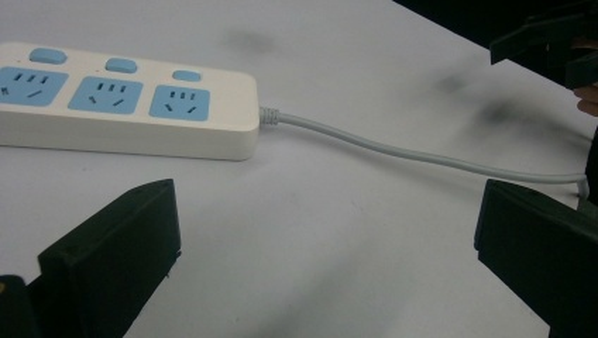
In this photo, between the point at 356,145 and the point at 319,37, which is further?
the point at 319,37

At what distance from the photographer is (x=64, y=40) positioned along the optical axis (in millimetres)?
261

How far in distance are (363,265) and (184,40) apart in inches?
10.73

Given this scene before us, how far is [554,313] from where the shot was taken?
0.220 feet

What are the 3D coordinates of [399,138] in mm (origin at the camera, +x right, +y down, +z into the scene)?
(92, -28, 279)

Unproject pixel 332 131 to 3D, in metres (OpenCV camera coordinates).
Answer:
(0.026, -0.030, 0.243)

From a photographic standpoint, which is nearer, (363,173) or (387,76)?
(363,173)

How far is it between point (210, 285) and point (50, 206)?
9.5cm

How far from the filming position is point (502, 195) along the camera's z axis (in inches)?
3.04

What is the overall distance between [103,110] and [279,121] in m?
0.115

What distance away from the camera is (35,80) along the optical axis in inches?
7.03

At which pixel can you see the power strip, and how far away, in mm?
[127,106], 183 mm

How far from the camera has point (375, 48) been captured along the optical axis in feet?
1.332

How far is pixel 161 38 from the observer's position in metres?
0.297

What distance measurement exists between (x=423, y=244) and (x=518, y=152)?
0.192 meters

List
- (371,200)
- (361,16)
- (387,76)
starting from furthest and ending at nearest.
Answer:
(361,16) → (387,76) → (371,200)

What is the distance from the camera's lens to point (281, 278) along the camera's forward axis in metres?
0.163

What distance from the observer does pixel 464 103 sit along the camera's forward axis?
0.358m
